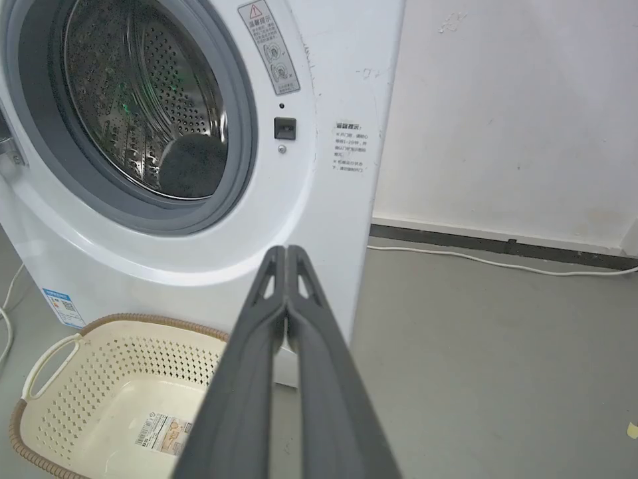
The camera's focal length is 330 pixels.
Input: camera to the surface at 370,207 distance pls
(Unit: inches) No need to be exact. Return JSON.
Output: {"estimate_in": 13}
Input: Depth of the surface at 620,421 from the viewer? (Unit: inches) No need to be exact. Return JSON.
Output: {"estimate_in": 23}
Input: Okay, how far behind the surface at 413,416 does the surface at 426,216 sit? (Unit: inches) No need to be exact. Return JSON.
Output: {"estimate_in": 14}
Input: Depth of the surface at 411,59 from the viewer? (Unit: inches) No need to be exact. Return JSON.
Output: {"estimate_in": 29}
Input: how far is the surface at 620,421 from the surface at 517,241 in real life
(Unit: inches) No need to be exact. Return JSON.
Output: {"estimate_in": 17}
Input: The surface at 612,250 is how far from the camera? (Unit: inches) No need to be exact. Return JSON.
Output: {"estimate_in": 35}
